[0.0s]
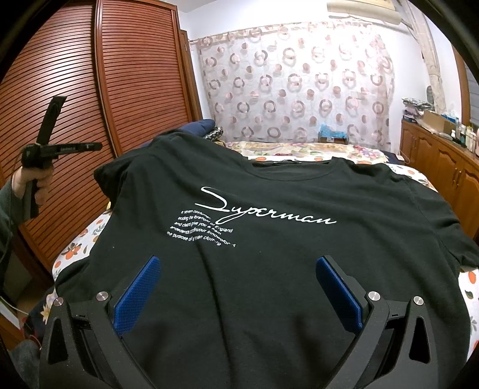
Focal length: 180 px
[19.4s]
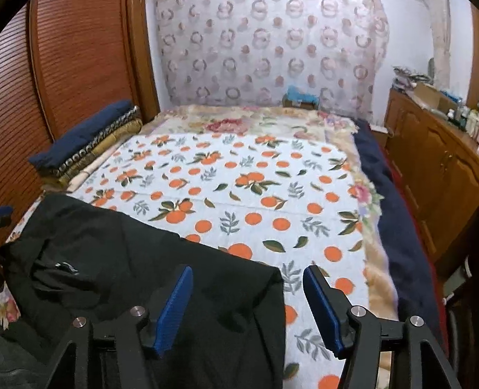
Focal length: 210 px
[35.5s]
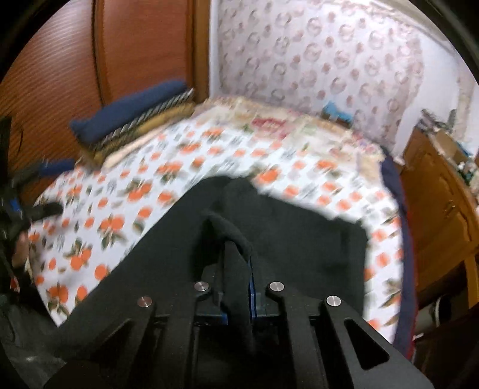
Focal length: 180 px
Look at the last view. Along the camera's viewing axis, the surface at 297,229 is 0.219 m out.
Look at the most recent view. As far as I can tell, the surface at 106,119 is 0.313 m from the camera.
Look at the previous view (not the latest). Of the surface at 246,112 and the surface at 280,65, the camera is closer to the surface at 246,112.
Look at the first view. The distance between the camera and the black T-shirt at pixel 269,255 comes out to 0.206 m.
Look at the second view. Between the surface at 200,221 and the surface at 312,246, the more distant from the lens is the surface at 200,221.
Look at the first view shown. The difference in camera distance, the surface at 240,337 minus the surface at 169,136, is -0.281 m.
